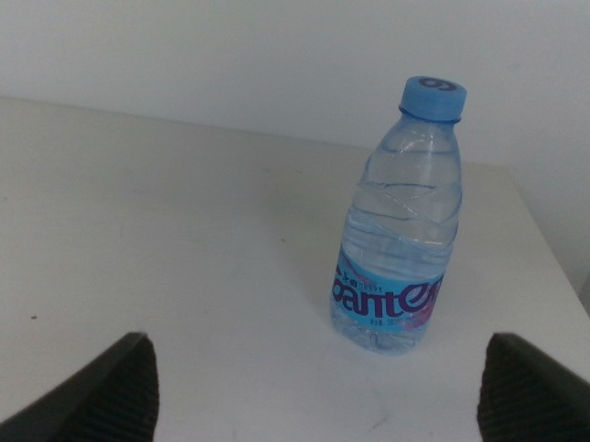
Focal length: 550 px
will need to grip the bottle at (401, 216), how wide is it ~5.8cm
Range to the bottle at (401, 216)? ~29.8cm
